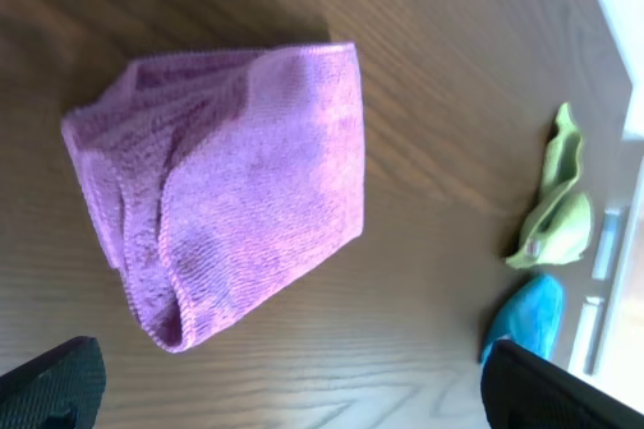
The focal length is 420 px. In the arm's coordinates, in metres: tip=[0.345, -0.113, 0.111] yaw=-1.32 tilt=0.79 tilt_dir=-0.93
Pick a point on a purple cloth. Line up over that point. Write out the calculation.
Purple cloth: pixel (216, 141)
Going straight down, the gripper lands at: (131, 270)
Error right in the picture ≈ 0.028 m
Error up in the picture ≈ 0.049 m
Picture right, in the arm's axes = (cos(yaw), sin(yaw)) = (cos(-1.32), sin(-1.32)) = (0.248, -0.969)
Picture up, in the arm's axes = (-sin(yaw), cos(yaw)) = (0.969, 0.248)
Move = error right * picture right + error up * picture up = 0.028 * (0.248, -0.969) + 0.049 * (0.969, 0.248) = (0.054, -0.015) m
New position = tip + move = (0.345, -0.113) + (0.054, -0.015) = (0.399, -0.128) m
Distance to move = sqrt(0.054^2 + (-0.015)^2) = 0.056 m
Lined up before moving (within 0.02 m)? 0.056 >= 0.02, so no
